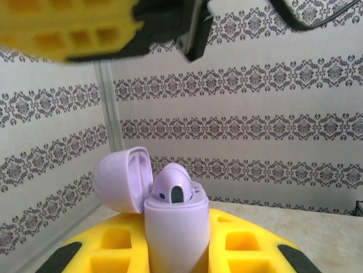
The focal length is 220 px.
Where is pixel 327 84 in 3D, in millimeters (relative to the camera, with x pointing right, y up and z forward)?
(359, 129, 528)

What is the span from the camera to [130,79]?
721mm

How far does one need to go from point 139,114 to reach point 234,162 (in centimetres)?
34.2

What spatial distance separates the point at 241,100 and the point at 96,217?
0.531 m

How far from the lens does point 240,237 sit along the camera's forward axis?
0.069 metres

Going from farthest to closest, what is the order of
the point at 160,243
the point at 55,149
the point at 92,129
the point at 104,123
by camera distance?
the point at 104,123 > the point at 92,129 > the point at 55,149 > the point at 160,243

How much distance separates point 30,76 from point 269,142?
2.082ft

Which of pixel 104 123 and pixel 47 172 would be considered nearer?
pixel 47 172

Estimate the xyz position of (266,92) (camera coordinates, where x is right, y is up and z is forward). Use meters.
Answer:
(0.234, 0.120, 0.584)

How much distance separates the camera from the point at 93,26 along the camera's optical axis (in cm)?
8.6

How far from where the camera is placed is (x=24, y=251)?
511mm

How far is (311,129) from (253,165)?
18.0 cm

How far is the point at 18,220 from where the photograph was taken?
501 millimetres

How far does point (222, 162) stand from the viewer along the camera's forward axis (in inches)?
27.13

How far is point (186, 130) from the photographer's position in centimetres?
70.2

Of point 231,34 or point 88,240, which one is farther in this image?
point 231,34

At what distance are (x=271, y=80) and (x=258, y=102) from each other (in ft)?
0.205

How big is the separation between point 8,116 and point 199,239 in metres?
0.571

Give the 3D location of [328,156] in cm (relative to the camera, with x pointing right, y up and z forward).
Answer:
(39.2, -4.6, 57.4)

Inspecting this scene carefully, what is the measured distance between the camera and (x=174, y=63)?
0.652 metres

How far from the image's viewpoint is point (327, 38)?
0.503 m

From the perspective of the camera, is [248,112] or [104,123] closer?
[248,112]

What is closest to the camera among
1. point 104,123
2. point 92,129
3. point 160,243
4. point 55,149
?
point 160,243
